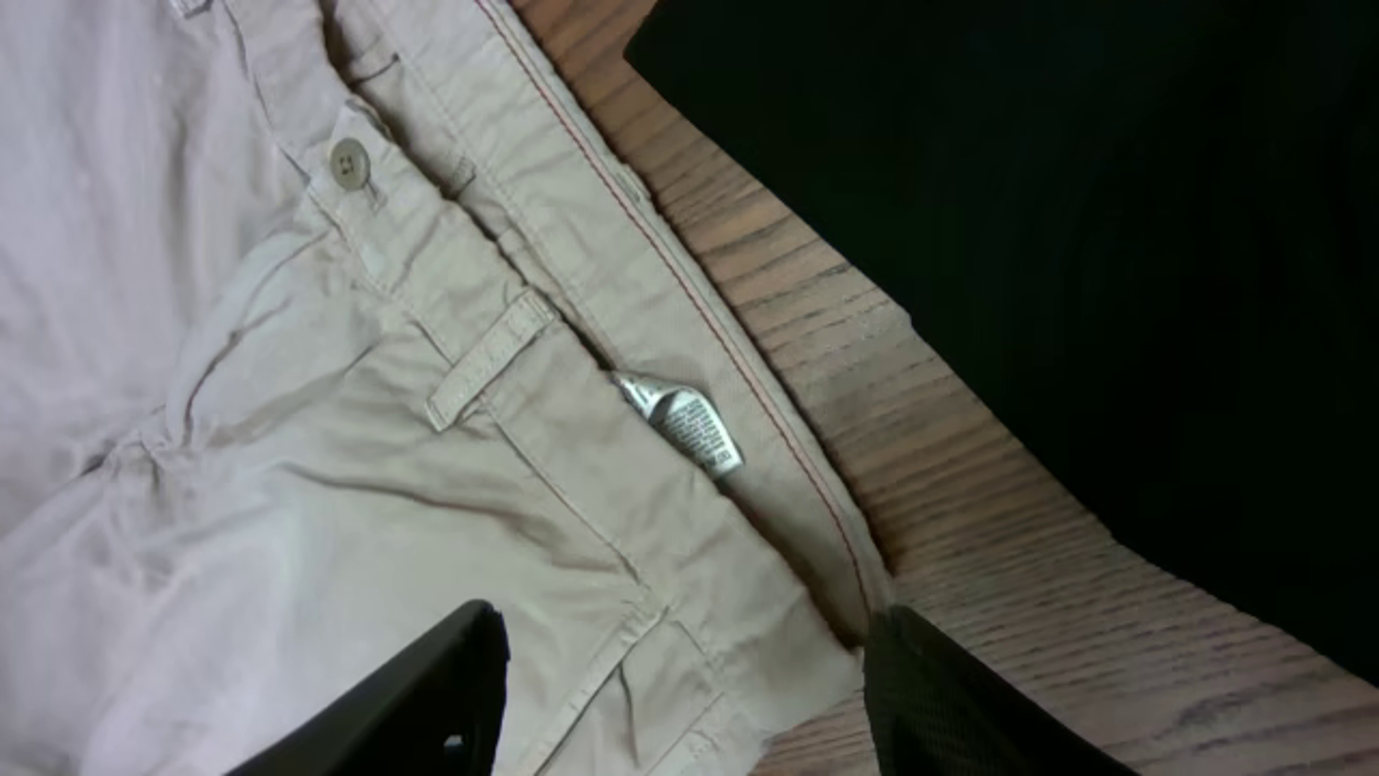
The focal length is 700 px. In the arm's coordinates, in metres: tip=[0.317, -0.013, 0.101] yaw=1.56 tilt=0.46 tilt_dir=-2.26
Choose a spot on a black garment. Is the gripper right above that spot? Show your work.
Black garment: pixel (1084, 171)
Where the gripper would land: (825, 460)
Offset right in the image ~ 0.056 m
Offset up in the image ~ 0.074 m
Image right, in the arm's axes = (cos(yaw), sin(yaw)) = (cos(1.56), sin(1.56)) = (0.011, 1.000)
Image up, in the arm's axes = (-sin(yaw), cos(yaw)) = (-1.000, 0.011)
Move = offset right * image right + offset up * image up = 0.056 * (0.011, 1.000) + 0.074 * (-1.000, 0.011) = (-0.073, 0.057) m
New position = tip + move = (0.317, -0.013) + (-0.073, 0.057) = (0.244, 0.044) m
Length of the move = sqrt((-0.073)**2 + 0.057**2) = 0.093 m
Lined up (within 0.02 m)? 0.093 >= 0.02, so no
